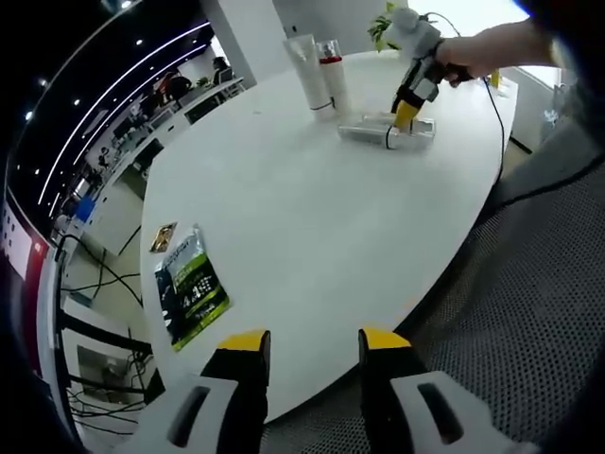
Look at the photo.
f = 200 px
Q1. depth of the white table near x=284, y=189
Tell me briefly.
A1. The white table near x=284, y=189 sits about 10.3 in away.

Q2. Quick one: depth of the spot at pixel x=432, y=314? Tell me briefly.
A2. I'd estimate 5.6 in.

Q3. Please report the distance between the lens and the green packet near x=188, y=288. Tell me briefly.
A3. I'd say 8.5 in.

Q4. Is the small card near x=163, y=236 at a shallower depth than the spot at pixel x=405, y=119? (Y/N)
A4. N.

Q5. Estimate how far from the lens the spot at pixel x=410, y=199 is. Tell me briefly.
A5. Its depth is about 7.9 in.

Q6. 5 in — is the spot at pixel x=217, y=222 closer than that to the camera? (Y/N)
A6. N.

